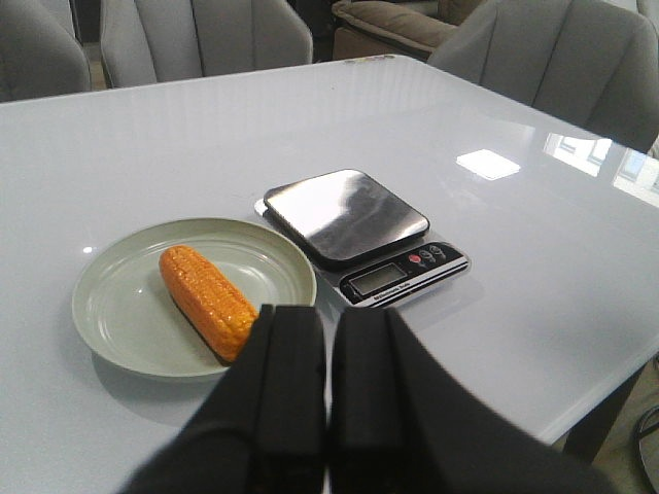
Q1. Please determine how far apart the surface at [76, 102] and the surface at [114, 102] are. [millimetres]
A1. 55 millimetres

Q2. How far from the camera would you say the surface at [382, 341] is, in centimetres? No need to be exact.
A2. 10 centimetres

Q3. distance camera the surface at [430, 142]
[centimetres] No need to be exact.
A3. 78 centimetres

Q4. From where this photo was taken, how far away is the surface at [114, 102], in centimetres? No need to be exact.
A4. 80 centimetres

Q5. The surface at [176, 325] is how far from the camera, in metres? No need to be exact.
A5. 0.42 metres

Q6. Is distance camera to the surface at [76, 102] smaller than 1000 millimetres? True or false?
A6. true

